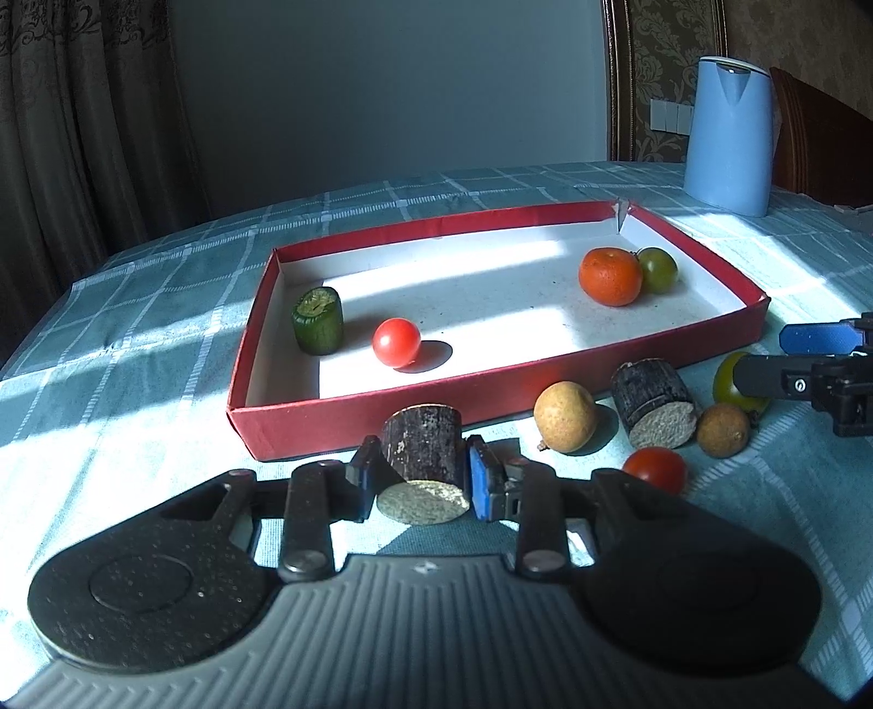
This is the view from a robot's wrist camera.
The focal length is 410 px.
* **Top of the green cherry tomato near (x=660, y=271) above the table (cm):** 3
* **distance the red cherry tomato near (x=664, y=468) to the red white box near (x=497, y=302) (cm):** 17
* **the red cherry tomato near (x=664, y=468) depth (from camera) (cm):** 13
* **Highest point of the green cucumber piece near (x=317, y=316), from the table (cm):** 3
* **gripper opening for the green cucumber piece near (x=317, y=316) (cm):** 3
